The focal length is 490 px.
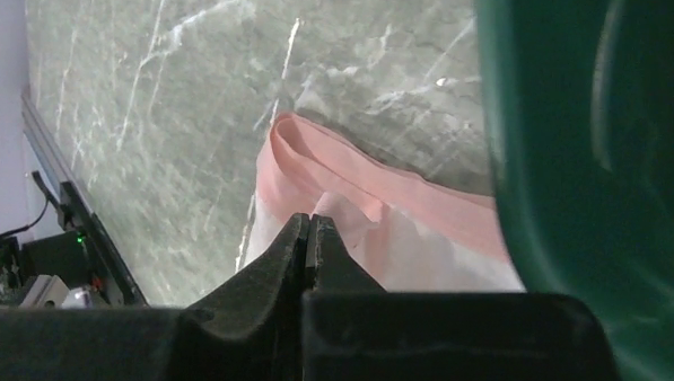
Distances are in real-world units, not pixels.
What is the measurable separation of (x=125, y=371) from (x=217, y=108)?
0.275m

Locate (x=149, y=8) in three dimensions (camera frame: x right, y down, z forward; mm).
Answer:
(-132, -128, 335)

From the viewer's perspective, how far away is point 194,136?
12.69 inches

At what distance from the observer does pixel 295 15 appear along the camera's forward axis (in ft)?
0.737

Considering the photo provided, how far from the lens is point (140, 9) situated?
34.5cm

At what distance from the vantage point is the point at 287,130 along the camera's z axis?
24.0 cm

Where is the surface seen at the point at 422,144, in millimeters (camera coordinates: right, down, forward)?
(33, -18, 187)

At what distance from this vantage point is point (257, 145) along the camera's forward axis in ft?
0.884

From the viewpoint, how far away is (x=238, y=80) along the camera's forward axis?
0.270 m

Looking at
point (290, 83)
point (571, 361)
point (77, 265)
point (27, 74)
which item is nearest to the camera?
point (571, 361)

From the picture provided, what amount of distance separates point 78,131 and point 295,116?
38.3 cm

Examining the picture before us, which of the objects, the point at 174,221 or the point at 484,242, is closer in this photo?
the point at 484,242

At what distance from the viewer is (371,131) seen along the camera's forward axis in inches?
8.05

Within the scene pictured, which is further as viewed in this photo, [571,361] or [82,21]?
[82,21]

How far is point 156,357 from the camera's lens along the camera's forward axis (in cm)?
3.3

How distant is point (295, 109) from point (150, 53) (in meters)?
0.167

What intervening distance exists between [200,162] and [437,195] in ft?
0.627
